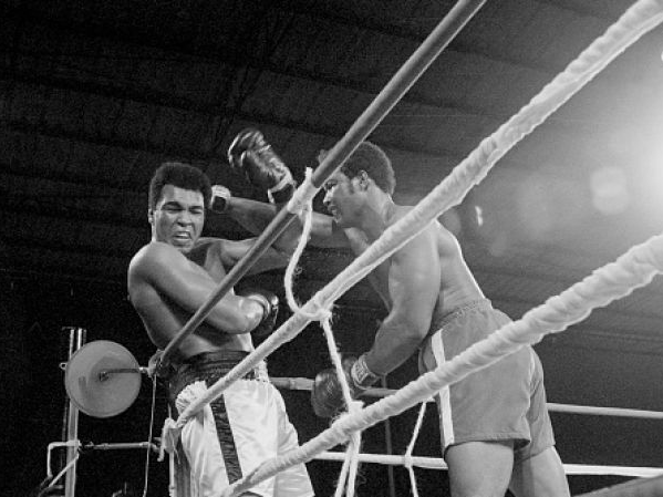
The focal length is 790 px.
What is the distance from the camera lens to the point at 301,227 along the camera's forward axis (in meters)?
2.47

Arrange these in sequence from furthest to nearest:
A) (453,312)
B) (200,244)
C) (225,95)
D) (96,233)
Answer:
(96,233) → (225,95) → (200,244) → (453,312)

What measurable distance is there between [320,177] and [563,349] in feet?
31.9

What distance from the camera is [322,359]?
858 cm

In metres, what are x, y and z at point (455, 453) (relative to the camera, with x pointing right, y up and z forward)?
(0.25, -0.41, 1.59)

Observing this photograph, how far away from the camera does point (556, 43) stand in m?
5.72

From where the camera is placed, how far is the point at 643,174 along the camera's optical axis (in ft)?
23.5

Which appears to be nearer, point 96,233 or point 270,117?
point 270,117

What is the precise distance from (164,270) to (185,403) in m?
0.33

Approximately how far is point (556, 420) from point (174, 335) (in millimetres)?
8532

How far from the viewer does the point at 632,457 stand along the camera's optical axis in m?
9.92

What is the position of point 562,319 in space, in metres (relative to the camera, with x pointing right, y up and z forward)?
(0.23, -0.07, 0.79)

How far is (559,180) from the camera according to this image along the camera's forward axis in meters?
7.57

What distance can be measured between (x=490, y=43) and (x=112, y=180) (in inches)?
132

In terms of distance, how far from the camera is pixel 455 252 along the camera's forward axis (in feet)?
6.01

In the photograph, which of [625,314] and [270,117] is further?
[625,314]

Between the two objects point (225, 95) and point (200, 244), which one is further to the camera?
point (225, 95)

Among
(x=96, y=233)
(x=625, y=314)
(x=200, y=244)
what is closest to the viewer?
(x=200, y=244)

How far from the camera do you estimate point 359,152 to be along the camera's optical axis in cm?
198

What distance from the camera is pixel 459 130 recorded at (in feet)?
21.8

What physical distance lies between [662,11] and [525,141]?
257 inches

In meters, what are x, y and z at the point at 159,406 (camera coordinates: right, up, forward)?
(-1.70, -1.57, 7.75)

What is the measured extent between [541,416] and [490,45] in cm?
439
